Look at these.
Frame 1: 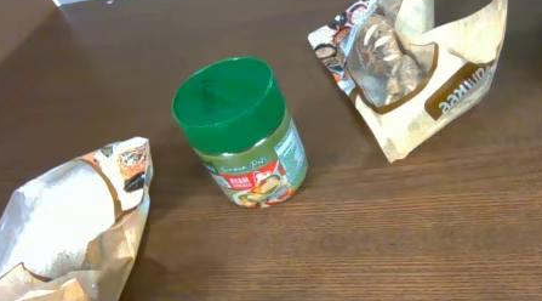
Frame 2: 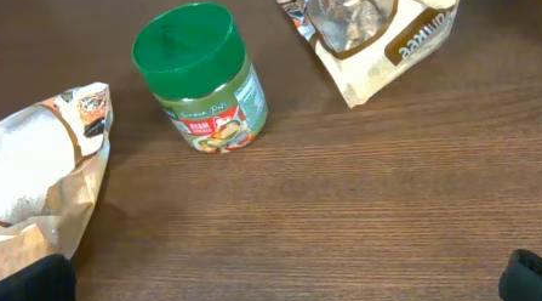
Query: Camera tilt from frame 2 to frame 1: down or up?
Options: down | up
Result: up
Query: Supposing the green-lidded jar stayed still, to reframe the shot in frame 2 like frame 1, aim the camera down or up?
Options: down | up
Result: up
